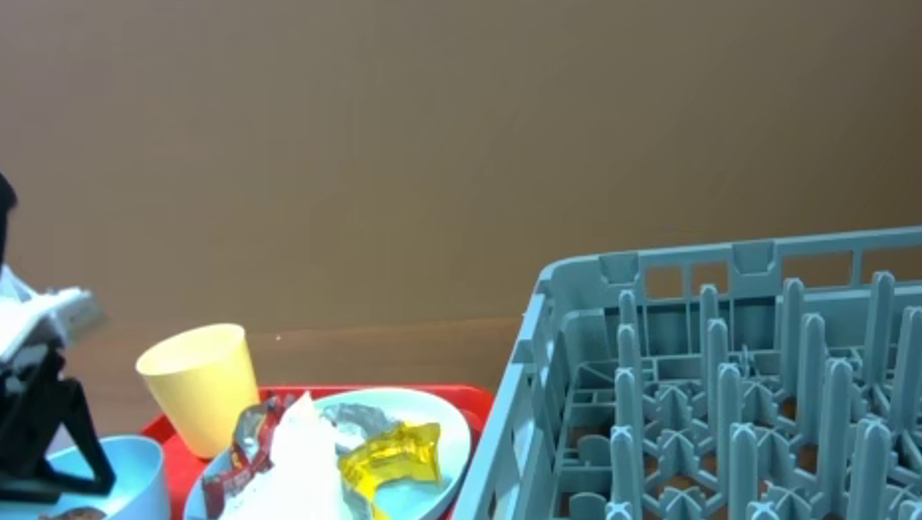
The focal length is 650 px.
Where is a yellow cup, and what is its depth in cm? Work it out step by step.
Location: (197, 374)
Endpoints: (166, 412), (249, 358)
Size in the image = √((249 - 166)² + (412 - 358)²) = 99 px
Real size ≈ 6.6 cm
Distance = focal length · real size / size in the image = 650 · 6.6 / 99 = 43.3 cm
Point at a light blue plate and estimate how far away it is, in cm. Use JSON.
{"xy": [413, 503], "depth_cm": 38.3}
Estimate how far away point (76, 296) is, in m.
0.386
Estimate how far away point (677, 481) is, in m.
0.372
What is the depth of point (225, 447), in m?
0.474
